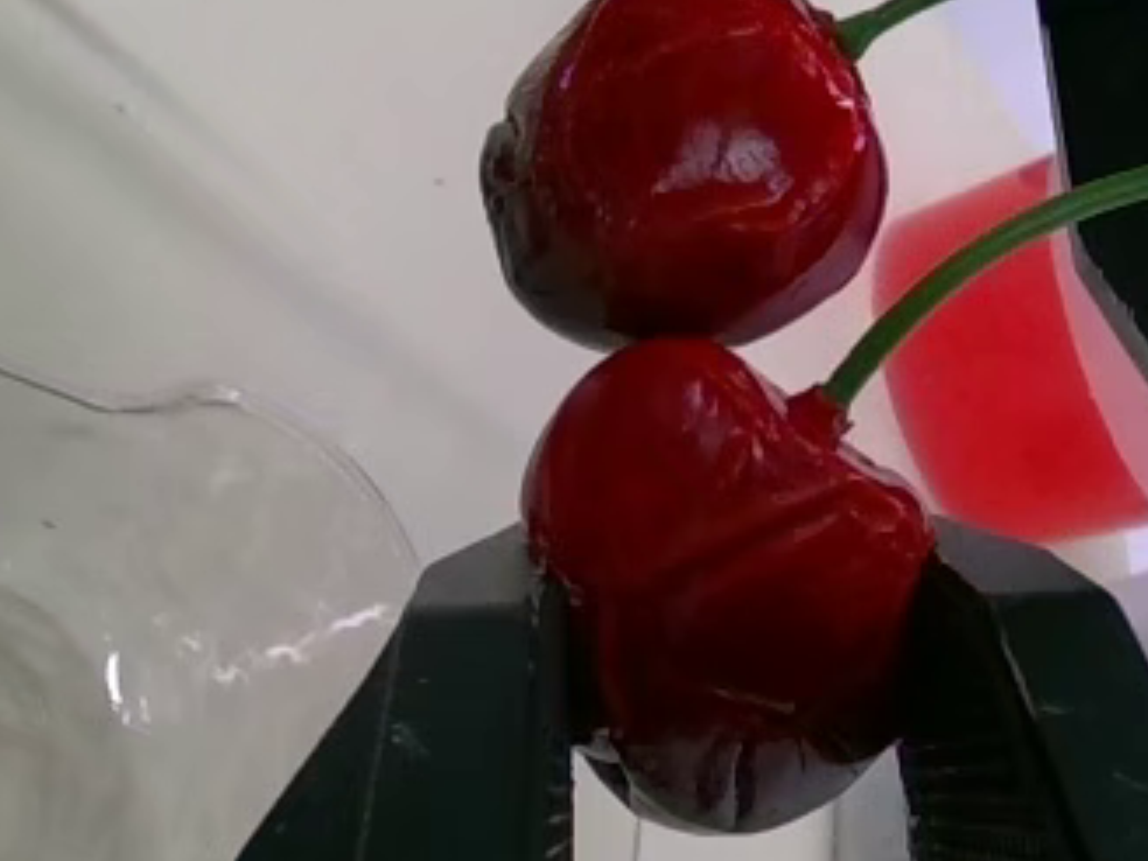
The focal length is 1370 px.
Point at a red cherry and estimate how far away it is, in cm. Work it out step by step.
Pixel: (680, 162)
Endpoints: (542, 316), (831, 27)
Size in the image = sqrt((831 - 542)^2 + (316 - 27)^2) = 409 px
Physical size ≈ 2.9 cm
Depth = focal length * physical size / size in the image = 1370 * 2.9 / 409 = 9.7 cm
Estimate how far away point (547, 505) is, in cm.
8.7
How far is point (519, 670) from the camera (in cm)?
7.6
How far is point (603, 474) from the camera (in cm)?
8.5
